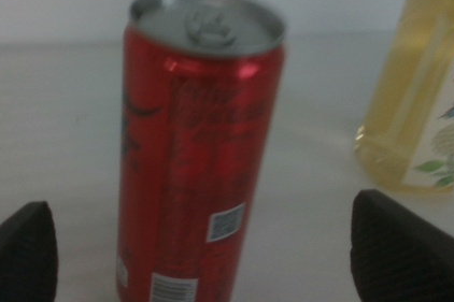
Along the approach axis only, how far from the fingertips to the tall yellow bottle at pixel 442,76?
16.5 centimeters
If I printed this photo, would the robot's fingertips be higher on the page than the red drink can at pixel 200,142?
no
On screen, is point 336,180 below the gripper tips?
no
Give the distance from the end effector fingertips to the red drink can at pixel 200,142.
5.1 centimeters
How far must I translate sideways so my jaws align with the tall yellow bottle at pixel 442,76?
14.0 centimeters to the right
